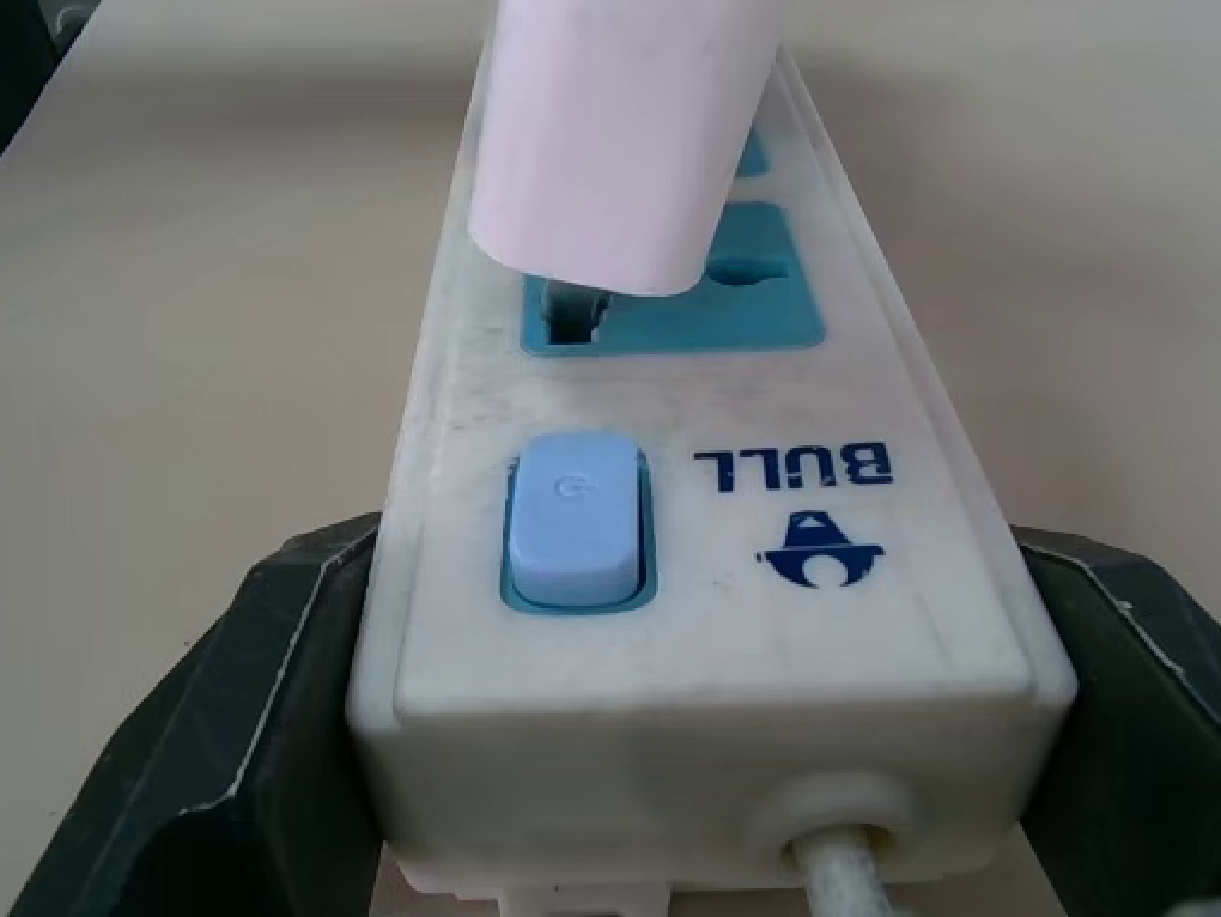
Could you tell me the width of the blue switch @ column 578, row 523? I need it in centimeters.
1 cm
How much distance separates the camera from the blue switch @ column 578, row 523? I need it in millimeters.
77 mm
